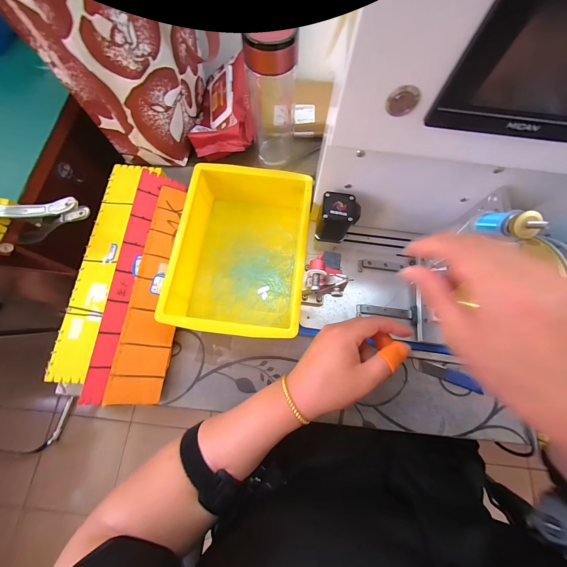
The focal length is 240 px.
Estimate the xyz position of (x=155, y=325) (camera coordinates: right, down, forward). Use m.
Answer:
(-0.184, 0.061, 0.342)

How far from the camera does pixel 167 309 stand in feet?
1.003

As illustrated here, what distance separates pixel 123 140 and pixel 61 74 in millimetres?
96

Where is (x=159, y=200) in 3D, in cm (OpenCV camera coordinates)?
(-20.1, -13.4, 38.6)

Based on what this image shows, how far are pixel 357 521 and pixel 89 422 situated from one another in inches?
52.00

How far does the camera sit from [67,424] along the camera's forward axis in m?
1.005

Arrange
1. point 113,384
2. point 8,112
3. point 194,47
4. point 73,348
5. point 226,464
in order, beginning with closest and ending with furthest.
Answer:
point 226,464 → point 113,384 → point 73,348 → point 194,47 → point 8,112

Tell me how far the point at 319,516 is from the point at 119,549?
0.543ft

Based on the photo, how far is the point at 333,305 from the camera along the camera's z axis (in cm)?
35.7

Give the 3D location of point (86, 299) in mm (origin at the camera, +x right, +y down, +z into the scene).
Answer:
(-293, 24, 354)

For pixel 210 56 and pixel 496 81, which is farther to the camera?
pixel 210 56

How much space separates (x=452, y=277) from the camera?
160 mm

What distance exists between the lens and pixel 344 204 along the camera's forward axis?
301 mm

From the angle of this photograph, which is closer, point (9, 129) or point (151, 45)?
point (151, 45)

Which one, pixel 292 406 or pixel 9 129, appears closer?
pixel 292 406

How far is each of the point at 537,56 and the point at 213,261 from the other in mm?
423

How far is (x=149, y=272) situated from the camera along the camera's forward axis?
0.353 metres

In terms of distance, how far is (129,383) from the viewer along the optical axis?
31.4 centimetres

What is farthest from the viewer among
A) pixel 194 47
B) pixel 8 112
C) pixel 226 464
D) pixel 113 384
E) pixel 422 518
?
pixel 8 112

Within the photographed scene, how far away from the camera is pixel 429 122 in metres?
0.180

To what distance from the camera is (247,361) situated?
35.9cm

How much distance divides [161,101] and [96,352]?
0.373 metres

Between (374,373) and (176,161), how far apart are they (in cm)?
47.2
